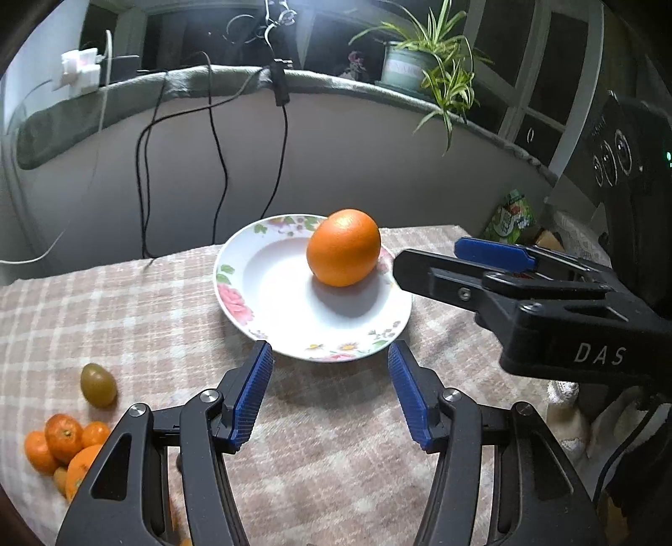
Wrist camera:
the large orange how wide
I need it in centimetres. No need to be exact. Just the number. 8
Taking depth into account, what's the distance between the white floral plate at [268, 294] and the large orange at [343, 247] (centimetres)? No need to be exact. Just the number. 8
